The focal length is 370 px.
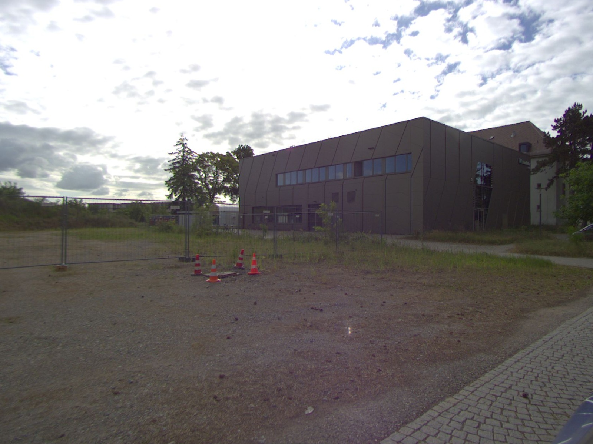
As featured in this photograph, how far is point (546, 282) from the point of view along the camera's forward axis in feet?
29.6

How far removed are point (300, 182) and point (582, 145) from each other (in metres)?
39.7

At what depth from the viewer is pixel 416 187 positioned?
3181 centimetres

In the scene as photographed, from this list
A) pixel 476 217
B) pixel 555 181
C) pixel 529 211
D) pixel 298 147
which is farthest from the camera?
pixel 555 181

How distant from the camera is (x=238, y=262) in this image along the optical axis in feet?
34.0

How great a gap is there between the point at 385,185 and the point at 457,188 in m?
7.30

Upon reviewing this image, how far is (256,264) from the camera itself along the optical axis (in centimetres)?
1100

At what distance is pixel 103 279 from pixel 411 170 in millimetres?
28187

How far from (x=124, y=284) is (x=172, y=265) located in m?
2.58

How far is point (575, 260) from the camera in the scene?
557 inches

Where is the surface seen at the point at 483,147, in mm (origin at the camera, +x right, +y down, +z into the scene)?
(19914, -7641, 38861)

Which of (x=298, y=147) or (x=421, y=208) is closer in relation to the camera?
(x=421, y=208)

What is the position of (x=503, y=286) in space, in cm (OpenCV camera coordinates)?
(481, 145, 852)

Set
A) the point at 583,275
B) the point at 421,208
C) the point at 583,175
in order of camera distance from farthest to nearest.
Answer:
1. the point at 421,208
2. the point at 583,175
3. the point at 583,275

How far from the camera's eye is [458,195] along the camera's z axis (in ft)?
116

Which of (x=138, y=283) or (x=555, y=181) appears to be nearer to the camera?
(x=138, y=283)

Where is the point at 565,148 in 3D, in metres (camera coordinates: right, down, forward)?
(37.31, -9.84, 50.46)

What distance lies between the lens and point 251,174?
5154 cm

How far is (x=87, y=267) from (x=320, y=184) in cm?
3179

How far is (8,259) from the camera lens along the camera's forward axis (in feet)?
40.6

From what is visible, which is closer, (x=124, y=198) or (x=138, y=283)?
(x=138, y=283)

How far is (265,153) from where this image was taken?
48.9m

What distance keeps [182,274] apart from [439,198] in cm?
2861
